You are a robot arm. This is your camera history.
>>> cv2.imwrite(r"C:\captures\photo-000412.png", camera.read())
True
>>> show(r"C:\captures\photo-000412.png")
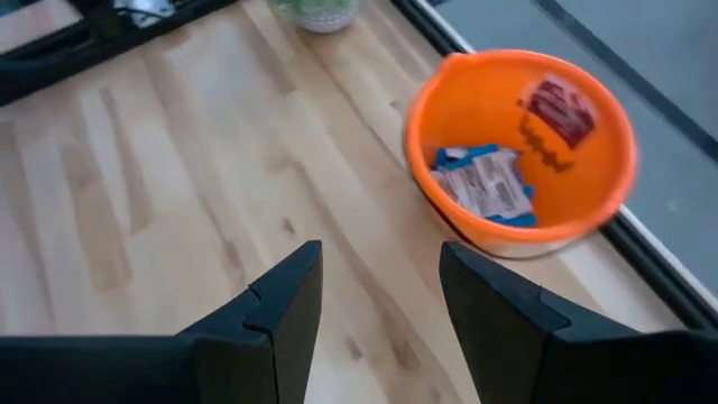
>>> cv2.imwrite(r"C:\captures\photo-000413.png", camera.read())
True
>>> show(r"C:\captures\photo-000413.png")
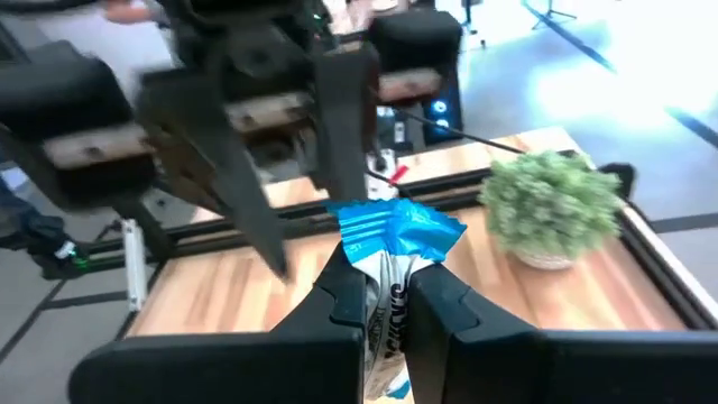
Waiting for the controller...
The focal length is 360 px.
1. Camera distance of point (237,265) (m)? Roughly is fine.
About 0.63 m
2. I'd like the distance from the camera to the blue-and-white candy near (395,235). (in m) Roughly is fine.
About 0.09 m
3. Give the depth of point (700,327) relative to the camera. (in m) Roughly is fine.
About 0.36 m
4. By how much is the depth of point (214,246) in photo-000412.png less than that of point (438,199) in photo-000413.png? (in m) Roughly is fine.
0.21 m
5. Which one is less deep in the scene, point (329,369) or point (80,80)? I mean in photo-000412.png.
Point (329,369)
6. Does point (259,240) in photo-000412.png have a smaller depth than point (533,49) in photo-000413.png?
Yes
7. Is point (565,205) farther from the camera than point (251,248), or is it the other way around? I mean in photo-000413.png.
Point (251,248)
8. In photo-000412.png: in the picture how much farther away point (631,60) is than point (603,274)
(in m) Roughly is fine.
About 1.13 m
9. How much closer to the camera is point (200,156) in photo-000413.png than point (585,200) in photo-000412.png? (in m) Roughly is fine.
0.15 m
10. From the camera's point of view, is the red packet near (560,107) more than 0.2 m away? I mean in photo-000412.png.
Yes
